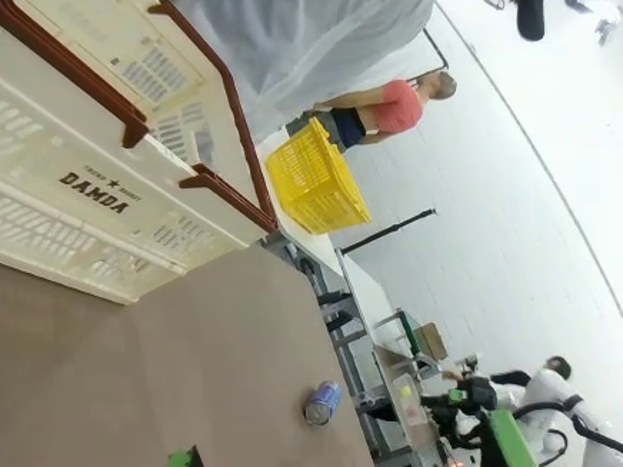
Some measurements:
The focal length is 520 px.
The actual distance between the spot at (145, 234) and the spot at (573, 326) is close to 427 cm.
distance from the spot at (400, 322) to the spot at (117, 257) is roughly 291 cm
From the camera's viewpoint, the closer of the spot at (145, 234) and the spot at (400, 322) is the spot at (145, 234).
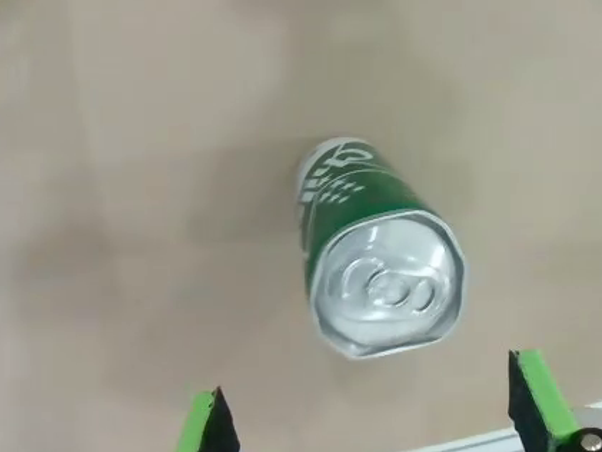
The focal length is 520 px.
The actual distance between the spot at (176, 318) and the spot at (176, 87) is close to 14 cm.
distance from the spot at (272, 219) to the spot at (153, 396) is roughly 15 cm
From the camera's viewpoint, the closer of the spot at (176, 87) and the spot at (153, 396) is the spot at (176, 87).
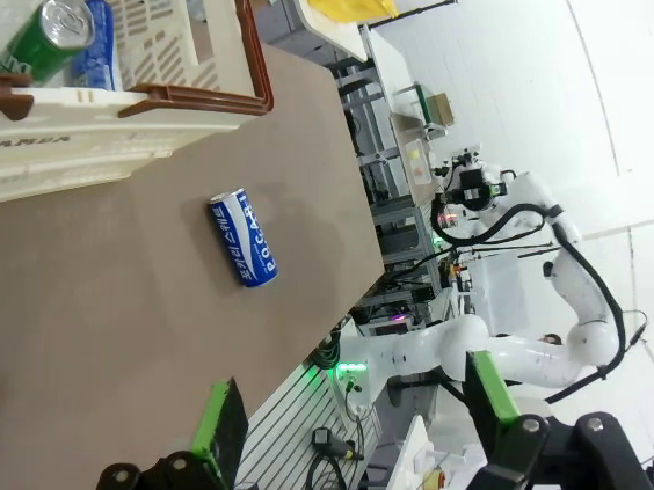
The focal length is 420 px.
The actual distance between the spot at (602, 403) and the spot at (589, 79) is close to 301 cm.
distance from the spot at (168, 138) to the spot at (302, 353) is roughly 47 cm
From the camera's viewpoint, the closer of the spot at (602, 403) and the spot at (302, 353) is the spot at (302, 353).
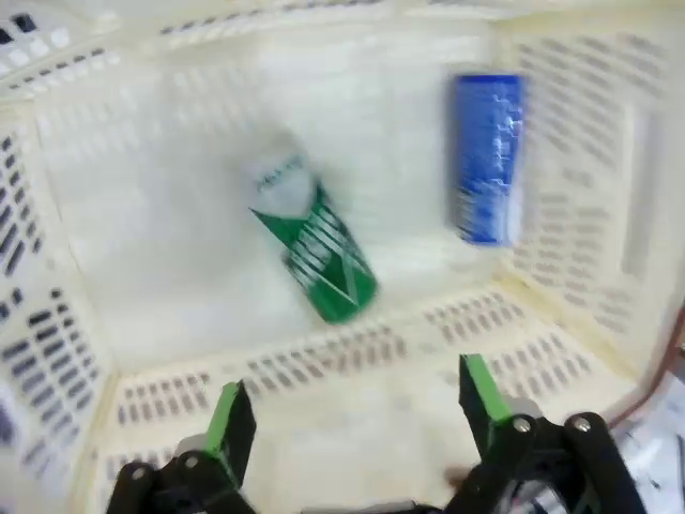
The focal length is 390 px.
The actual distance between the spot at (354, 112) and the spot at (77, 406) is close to 29 cm.
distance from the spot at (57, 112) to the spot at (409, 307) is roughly 33 cm
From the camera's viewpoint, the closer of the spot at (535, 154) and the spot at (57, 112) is the spot at (57, 112).
